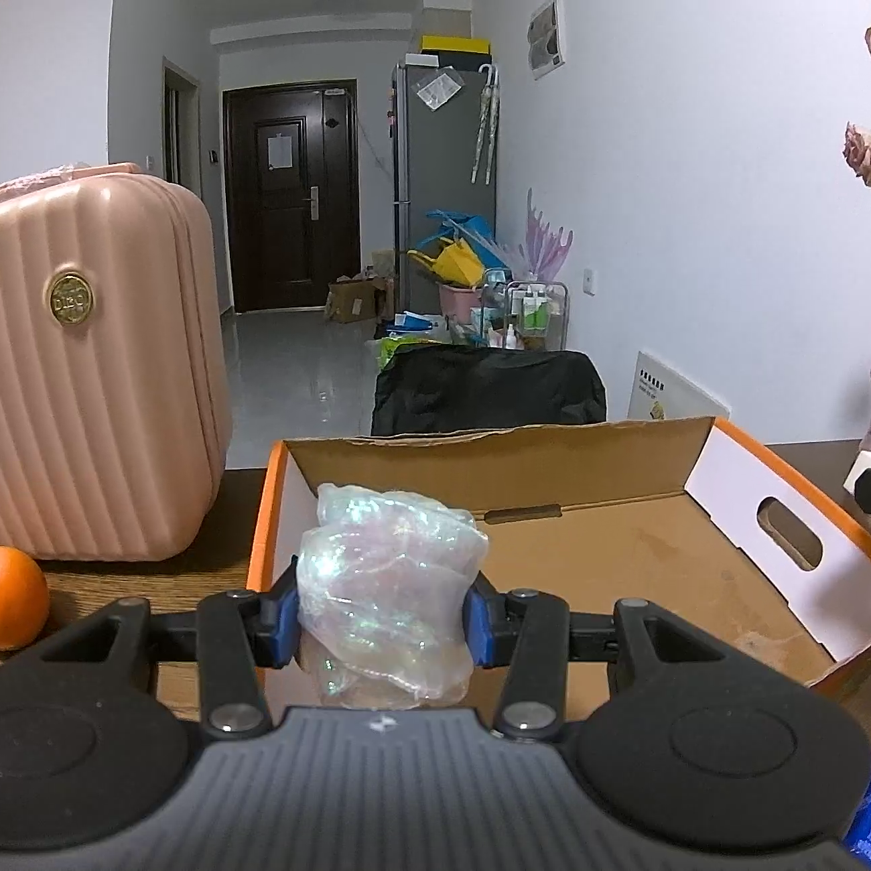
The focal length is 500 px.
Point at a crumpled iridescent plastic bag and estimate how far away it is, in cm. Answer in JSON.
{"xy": [388, 590], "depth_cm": 11.4}
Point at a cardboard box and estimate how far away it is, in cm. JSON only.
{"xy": [622, 557], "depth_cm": 29.8}
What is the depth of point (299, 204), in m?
4.031
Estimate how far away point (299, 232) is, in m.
4.147
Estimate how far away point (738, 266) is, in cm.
81.9
